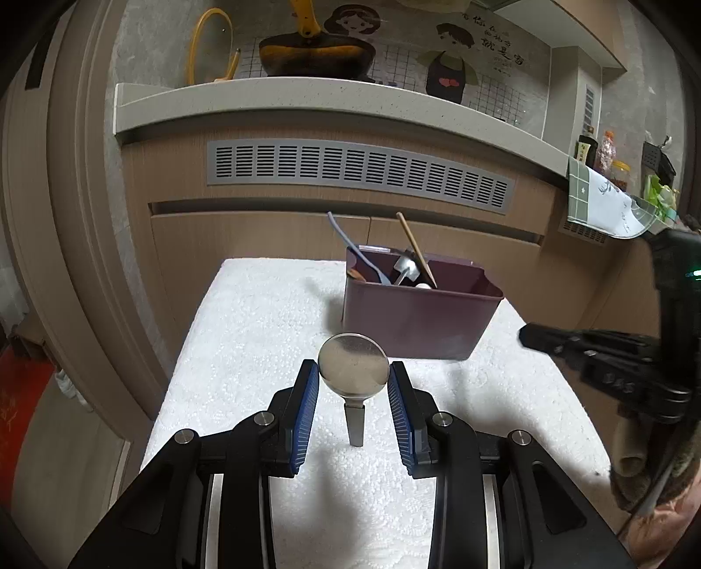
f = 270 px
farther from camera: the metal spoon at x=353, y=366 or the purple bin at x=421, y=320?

purple bin

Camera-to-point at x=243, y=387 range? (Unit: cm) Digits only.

25.8

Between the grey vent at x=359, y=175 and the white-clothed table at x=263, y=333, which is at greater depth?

grey vent

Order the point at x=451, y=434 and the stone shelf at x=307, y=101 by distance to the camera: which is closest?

point at x=451, y=434

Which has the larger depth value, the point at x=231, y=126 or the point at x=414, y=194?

point at x=414, y=194

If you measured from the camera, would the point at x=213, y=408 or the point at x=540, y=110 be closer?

point at x=213, y=408

